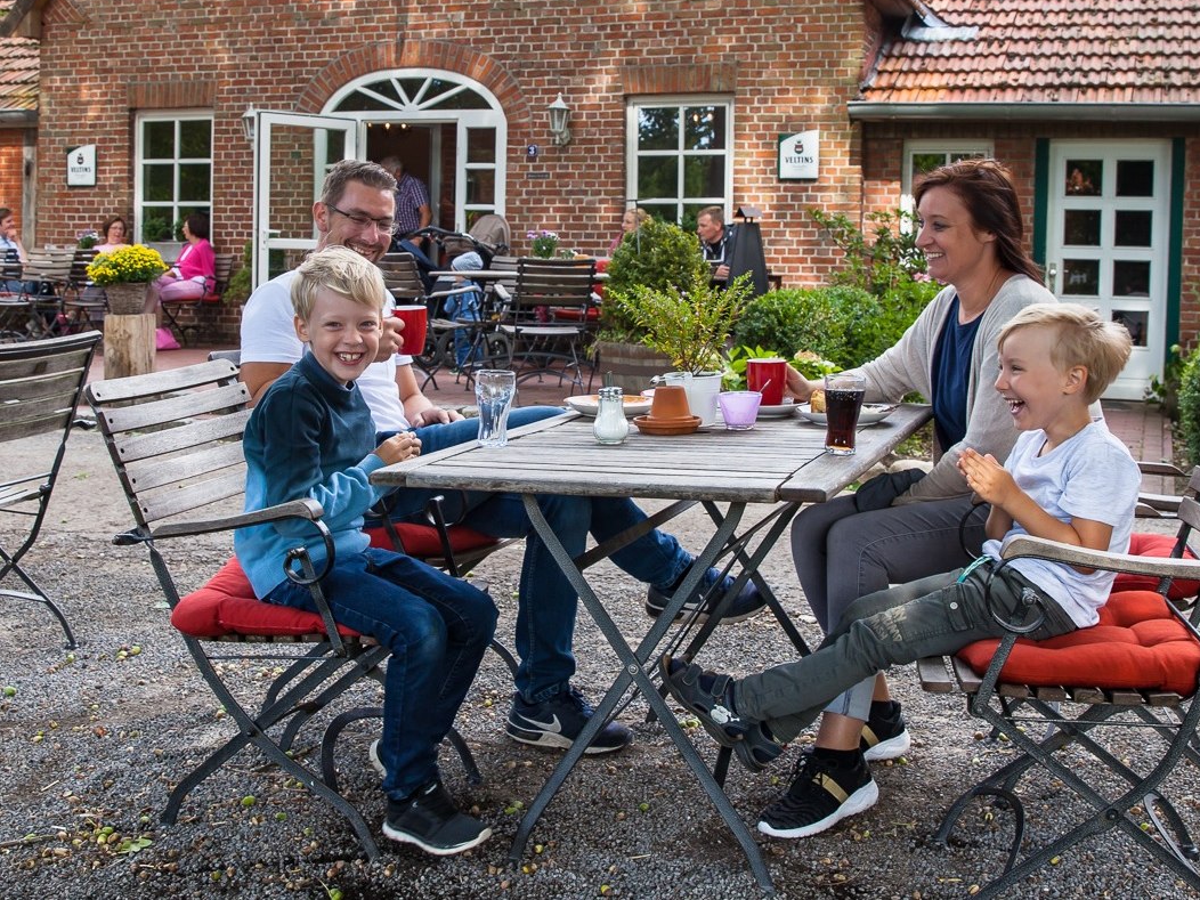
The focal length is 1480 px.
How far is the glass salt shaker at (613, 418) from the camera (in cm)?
375.0
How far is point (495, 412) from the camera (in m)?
3.775
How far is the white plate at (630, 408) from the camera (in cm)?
432.4
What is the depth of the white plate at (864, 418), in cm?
421.9
